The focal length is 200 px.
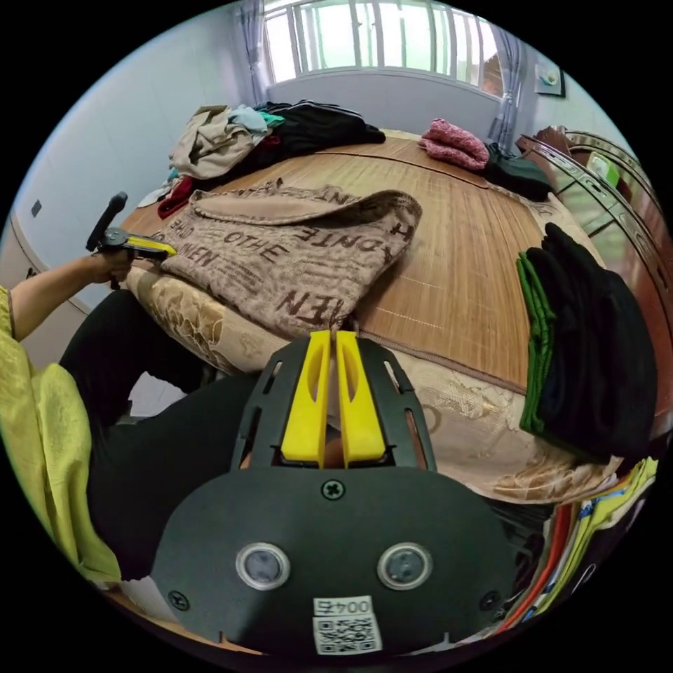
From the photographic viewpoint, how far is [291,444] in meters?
0.062

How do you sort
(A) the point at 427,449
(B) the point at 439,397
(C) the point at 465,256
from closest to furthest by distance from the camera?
(A) the point at 427,449 < (B) the point at 439,397 < (C) the point at 465,256

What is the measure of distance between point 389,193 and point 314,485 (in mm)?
300

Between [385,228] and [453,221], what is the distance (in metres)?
0.195

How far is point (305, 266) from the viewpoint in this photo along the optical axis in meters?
0.209

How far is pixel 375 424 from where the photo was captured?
2.71 inches

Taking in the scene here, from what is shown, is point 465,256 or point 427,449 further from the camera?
point 465,256

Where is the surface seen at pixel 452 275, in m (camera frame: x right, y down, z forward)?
(0.158, -0.092, 0.230)

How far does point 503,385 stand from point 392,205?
10.44 inches

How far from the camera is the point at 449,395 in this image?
17.5 cm

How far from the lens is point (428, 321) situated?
0.651 feet

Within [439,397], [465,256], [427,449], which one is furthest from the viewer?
[465,256]

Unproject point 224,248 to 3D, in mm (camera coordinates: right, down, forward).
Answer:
(-164, -139, 240)

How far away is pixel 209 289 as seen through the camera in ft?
0.716

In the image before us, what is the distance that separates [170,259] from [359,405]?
386mm

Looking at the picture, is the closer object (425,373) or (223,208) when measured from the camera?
(425,373)

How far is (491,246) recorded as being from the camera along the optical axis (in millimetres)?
267

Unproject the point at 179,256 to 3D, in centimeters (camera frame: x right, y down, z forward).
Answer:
(-26.3, -14.5, 24.6)

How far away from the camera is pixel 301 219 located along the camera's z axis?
0.248 m

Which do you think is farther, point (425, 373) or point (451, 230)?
point (451, 230)

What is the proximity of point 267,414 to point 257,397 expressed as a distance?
1.1 cm

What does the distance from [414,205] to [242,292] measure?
9.72 inches

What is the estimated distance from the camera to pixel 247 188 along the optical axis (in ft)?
1.275
